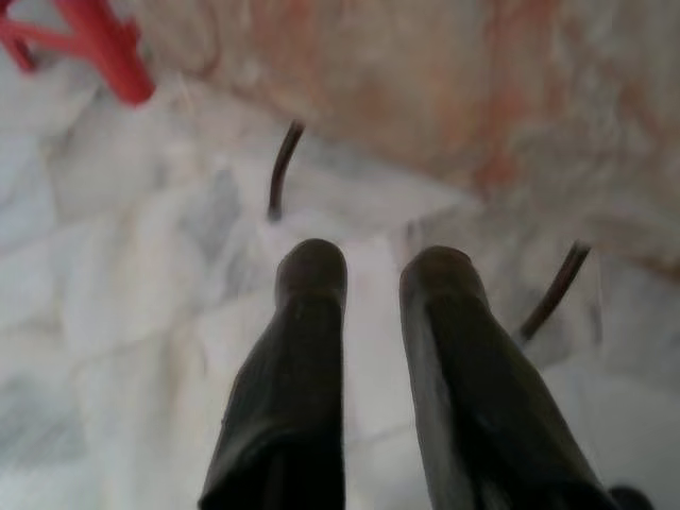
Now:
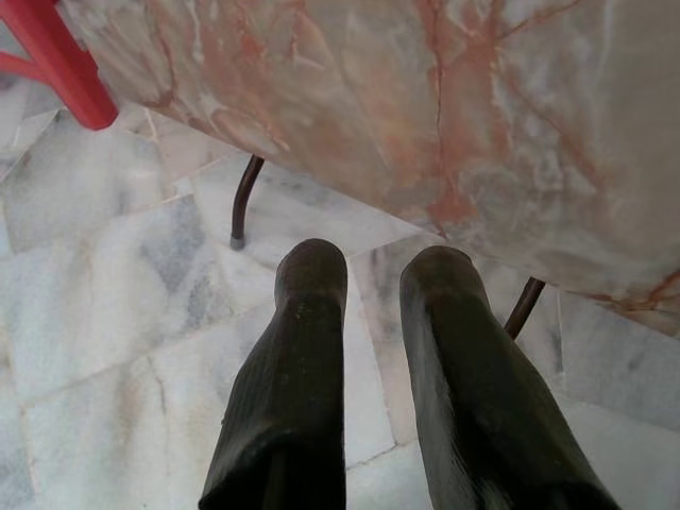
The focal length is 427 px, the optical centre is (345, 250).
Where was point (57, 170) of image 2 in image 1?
[99, 145]
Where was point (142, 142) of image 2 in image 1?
[180, 118]
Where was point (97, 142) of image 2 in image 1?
[135, 119]
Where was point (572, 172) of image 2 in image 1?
[630, 128]
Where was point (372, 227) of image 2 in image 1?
[407, 200]
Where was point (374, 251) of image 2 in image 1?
[410, 223]
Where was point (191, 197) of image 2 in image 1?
[229, 172]
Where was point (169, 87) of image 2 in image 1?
[213, 54]
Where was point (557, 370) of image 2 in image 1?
[596, 342]
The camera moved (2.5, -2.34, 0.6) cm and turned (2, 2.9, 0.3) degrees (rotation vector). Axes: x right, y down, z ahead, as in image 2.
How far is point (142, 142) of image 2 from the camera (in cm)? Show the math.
Same point in image 1: (180, 118)
Lens distortion: small
With the camera's turn undone = (180, 118) rotated by (-2, -2.9, -0.3) degrees = (156, 132)
Shift in x = 156 - 142 = 14 px
Pixels from centre = 156 - 345 = -189 px
Depth = (focal length × move right - pixels from centre × move ahead) / shift = (427 × 2.5 - (-189) × 0.6) / 14 = (1067.5 - (-113.4)) / 14 = 1180.9 / 14 = 84.4 cm
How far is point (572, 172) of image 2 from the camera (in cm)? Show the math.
Same point in image 1: (630, 128)
Lens distortion: small
With the camera's turn undone = (630, 128) rotated by (-2, -2.9, -0.3) degrees = (597, 146)
Shift in y = 146 - 172 = -26 px
Pixels from centre = 146 - 250 = -104 px
Depth = (focal length × move down - pixels from centre × move ahead) / shift = (427 × (-2.34) - (-104) × 0.6) / (-26) = (-999.18 - (-62.4)) / (-26) = -936.78 / (-26) = 36.0 cm
